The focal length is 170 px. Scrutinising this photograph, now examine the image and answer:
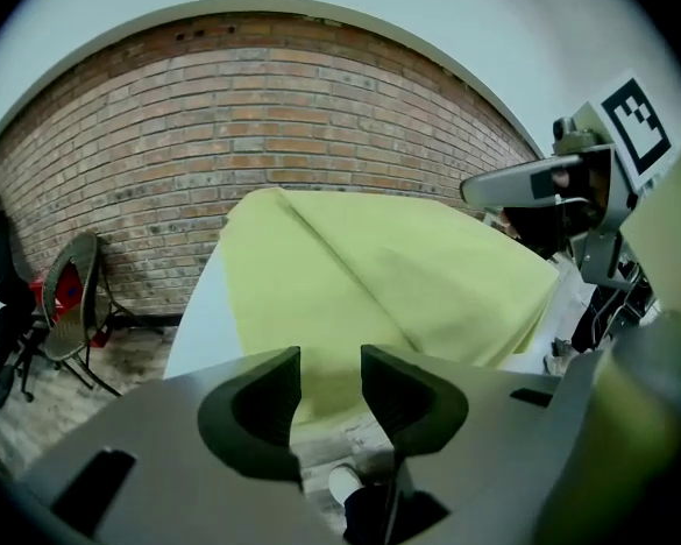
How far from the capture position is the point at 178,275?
2.145ft

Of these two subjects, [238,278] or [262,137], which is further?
[262,137]

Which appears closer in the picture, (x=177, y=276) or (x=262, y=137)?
(x=262, y=137)

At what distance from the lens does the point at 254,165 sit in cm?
54.0

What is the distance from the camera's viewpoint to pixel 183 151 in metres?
0.406

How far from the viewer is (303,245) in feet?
0.706

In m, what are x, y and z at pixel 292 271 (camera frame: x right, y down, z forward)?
(-0.047, 0.000, 0.168)

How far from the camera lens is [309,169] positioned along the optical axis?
619 millimetres

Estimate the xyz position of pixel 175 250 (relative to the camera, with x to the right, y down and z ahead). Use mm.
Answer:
(-726, -85, 588)

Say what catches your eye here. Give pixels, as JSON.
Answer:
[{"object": "tablecloth", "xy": [389, 280]}]

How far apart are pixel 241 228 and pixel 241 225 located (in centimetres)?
1.6

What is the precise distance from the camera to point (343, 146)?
60.5 centimetres

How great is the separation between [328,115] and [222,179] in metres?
0.469

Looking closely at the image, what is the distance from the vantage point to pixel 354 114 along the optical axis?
0.539m

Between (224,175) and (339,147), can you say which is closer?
(224,175)

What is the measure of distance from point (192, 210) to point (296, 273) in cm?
69.7

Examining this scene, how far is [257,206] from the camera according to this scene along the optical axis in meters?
0.328

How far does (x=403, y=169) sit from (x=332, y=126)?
39.4 cm
